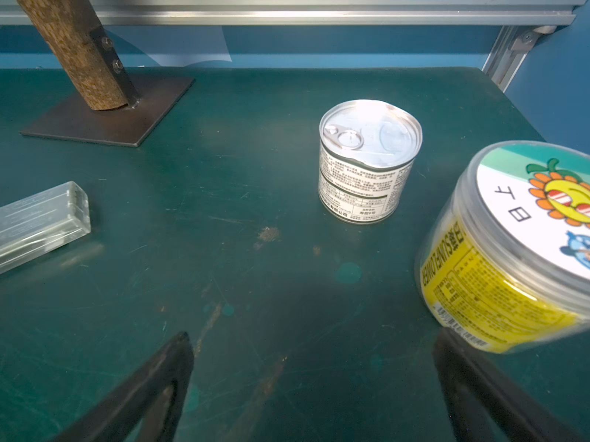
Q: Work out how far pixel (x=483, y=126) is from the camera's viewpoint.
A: The camera is 0.293 metres from pixel (x=483, y=126).
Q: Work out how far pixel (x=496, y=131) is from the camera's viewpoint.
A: The camera is 0.288 metres from pixel (x=496, y=131).
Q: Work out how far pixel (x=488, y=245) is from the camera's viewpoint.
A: The camera is 0.112 metres from pixel (x=488, y=245).
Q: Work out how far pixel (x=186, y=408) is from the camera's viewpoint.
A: The camera is 0.146 metres from pixel (x=186, y=408).
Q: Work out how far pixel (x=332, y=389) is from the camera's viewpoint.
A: The camera is 0.148 metres from pixel (x=332, y=389).
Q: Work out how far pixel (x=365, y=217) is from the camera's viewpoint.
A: The camera is 0.200 metres from pixel (x=365, y=217).
